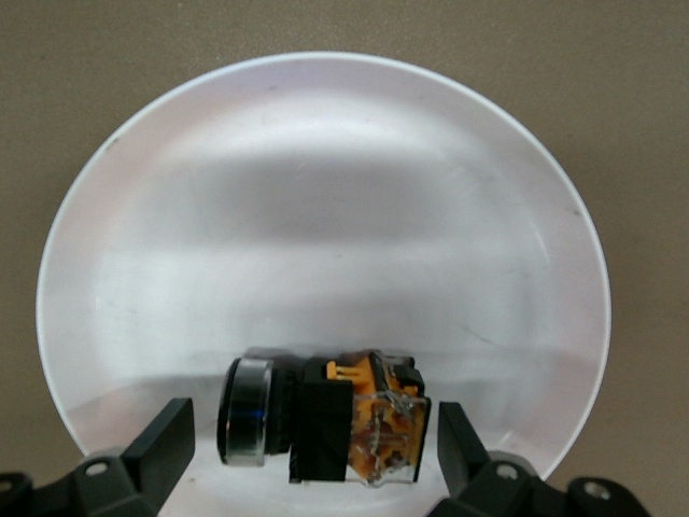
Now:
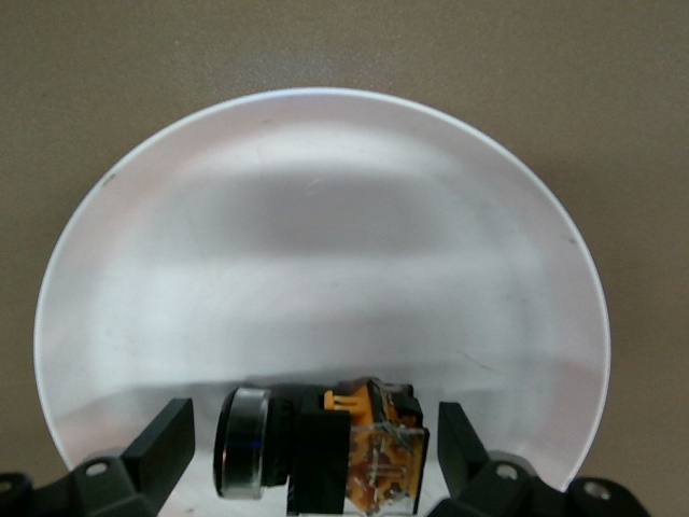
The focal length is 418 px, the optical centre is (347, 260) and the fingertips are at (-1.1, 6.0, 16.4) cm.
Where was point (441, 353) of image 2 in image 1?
[442, 328]
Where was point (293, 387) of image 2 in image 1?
[295, 358]
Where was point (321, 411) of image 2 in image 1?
[324, 381]
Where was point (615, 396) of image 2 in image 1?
[613, 370]
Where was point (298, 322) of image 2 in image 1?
[302, 299]
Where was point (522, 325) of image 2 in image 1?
[523, 301]
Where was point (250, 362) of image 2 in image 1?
[254, 338]
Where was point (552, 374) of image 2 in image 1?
[551, 350]
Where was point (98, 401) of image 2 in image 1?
[105, 379]
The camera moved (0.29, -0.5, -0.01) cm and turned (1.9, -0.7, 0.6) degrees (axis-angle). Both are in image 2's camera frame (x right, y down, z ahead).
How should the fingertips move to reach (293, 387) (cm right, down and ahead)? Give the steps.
Match in image 1: (295, 358)
Lens distortion: small
Without the rotation = (295, 358) rotated by (-1.9, 0.7, -0.6) degrees = (301, 373)
Parallax in y = 373 − 387 = -14 px
Pixels from centre = 373 − 260 = 113 px
Depth = (focal length × move down − pixels from centre × move ahead) / parallax = (418 × (-0.5) − 113 × (-0.01)) / (-14) = (-209 − (-1.13)) / (-14) = -207.87 / (-14) = 14.8 cm
Right of the camera = (x − centre x) × depth / focal length = (293 − 347) × 14.8 / 418 = -1.9 cm
Down from the camera = (y − centre y) × depth / focal length = (387 − 260) × 14.8 / 418 = 4.5 cm
Offset = (right, down, depth) − fingertips = (-1.9, 4.5, 14.8) − (-1.1, 6.0, 16.4) = (-0.8, -1.5, -1.6) cm
Would closing now pinch that exact spot? maybe
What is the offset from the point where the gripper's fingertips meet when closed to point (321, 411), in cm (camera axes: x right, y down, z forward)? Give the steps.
Match in image 1: (324, 381)
Lens distortion: small
Without the rotation = (324, 381) rotated by (-1.9, 0.7, -0.6) degrees = (330, 396)
Parallax in y = 396 − 411 = -15 px
Pixels from centre = 396 − 260 = 136 px
Depth = (focal length × move down − pixels from centre × move ahead) / parallax = (418 × (-0.5) − 136 × (-0.01)) / (-15) = (-209 − (-1.36)) / (-15) = -207.64 / (-15) = 13.8 cm
Right of the camera = (x − centre x) × depth / focal length = (321 − 347) × 13.8 / 418 = -0.9 cm
Down from the camera = (y − centre y) × depth / focal length = (411 − 260) × 13.8 / 418 = 5.0 cm
Offset = (right, down, depth) − fingertips = (-0.9, 5.0, 13.8) − (-1.1, 6.0, 16.4) = (0.2, -1.0, -2.6) cm
Would closing now pinch that exact spot? maybe
